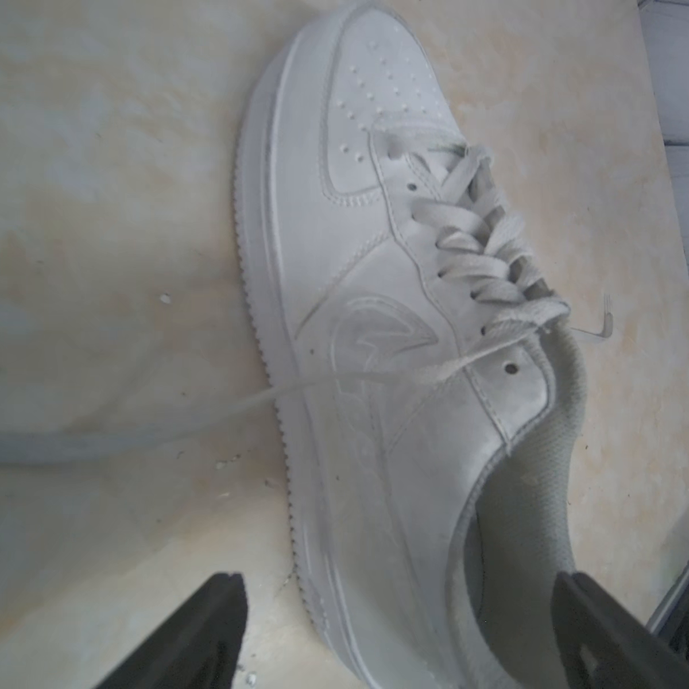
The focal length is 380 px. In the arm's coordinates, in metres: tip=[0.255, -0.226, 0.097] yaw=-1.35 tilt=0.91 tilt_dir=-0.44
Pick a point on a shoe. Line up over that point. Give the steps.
Shoe: at (403, 305)
Going straight down, the gripper lands at: (263, 529)
Offset right in the picture ≈ 0.018 m
Offset up in the picture ≈ 0.075 m
Picture right, in the arm's axes = (cos(yaw), sin(yaw)) = (cos(-1.35), sin(-1.35)) = (0.219, -0.976)
Picture up, in the arm's axes = (-sin(yaw), cos(yaw)) = (0.976, 0.219)
Move = offset right × picture right + offset up × picture up = 0.018 × (0.219, -0.976) + 0.075 × (0.976, 0.219) = (0.077, -0.001) m
Target = tip + move = (0.255, -0.226) + (0.077, -0.001) = (0.332, -0.227) m
Distance to move = √(0.077² + (-0.001)²) = 0.077 m
Lined up already (within 0.02 m)? 0.077 ≥ 0.02, so no
